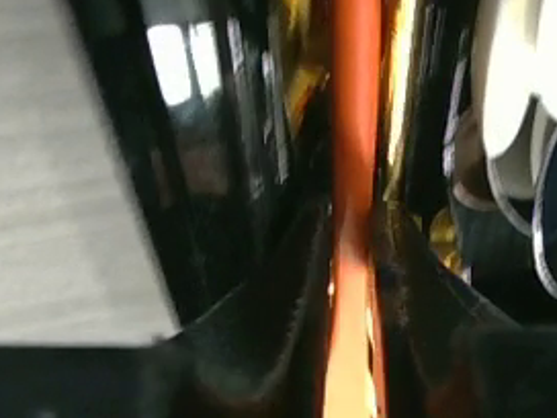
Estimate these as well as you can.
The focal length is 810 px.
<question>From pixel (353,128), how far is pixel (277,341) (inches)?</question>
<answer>About 2.0 in.</answer>
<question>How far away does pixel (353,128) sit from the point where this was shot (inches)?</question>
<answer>About 4.9 in.</answer>
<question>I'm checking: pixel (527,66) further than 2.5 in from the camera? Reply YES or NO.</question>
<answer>YES.</answer>
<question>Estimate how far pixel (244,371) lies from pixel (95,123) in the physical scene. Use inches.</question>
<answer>About 3.6 in.</answer>
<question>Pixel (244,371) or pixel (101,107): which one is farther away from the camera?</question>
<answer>Pixel (101,107).</answer>
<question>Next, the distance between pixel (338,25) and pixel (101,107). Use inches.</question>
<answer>About 2.2 in.</answer>
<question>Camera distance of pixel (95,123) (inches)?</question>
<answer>About 6.1 in.</answer>
